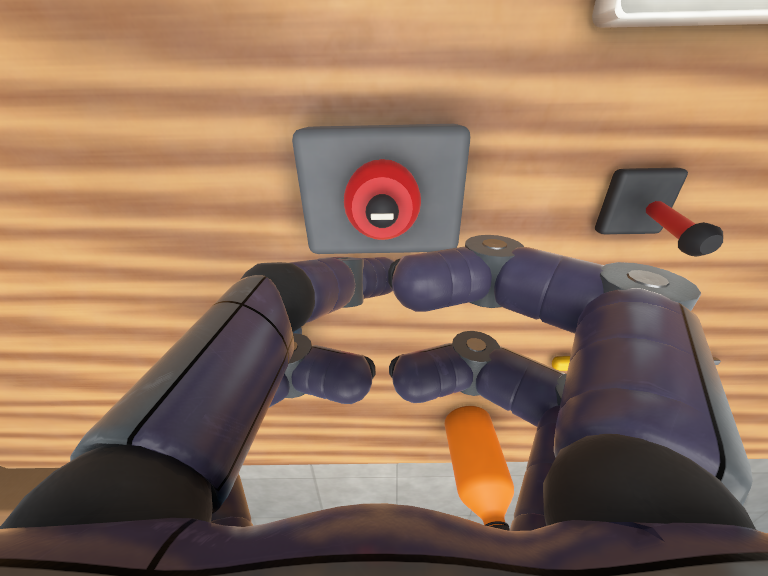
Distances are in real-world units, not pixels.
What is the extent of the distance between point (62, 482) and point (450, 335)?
0.427 metres

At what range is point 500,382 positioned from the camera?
11.3 cm

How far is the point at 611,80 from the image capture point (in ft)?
0.933

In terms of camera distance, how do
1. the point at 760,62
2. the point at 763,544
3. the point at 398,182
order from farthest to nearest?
1. the point at 760,62
2. the point at 398,182
3. the point at 763,544

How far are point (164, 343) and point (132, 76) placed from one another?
1.096 ft

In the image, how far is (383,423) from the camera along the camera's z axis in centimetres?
54.2

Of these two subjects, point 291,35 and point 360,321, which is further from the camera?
point 360,321

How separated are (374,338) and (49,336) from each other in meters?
0.468

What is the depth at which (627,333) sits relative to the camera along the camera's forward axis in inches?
2.38

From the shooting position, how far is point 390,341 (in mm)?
445

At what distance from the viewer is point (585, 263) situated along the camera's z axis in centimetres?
8.8

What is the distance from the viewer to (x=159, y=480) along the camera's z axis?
40 millimetres

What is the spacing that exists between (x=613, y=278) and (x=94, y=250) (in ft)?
1.662

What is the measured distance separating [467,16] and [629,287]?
0.298 m

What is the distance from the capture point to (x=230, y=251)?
0.372 m

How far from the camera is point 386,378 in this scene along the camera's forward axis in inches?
19.05

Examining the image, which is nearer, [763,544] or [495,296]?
[763,544]

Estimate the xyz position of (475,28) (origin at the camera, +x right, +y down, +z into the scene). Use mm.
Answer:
(80, -226, 265)

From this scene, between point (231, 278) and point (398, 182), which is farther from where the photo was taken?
point (231, 278)

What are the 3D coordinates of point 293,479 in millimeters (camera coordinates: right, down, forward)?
(-657, 1390, 2209)

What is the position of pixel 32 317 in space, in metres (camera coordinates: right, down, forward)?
(-0.487, 0.041, 0.421)

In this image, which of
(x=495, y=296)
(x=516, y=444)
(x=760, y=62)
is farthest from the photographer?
(x=516, y=444)

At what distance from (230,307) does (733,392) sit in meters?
0.769
